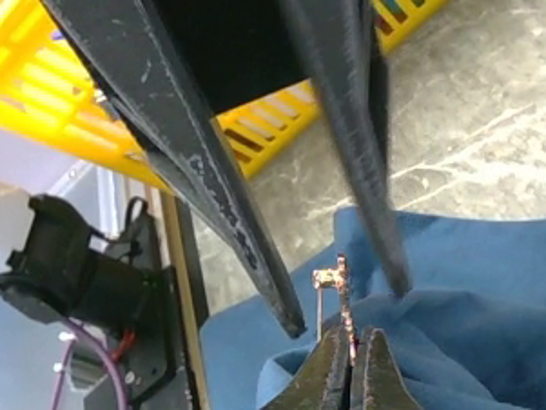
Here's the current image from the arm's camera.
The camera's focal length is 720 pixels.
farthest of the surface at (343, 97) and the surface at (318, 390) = surface at (343, 97)
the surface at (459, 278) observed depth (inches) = 16
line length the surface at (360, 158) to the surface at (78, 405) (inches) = 23
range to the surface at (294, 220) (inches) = 23
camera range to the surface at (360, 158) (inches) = 6
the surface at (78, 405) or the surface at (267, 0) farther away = surface at (78, 405)
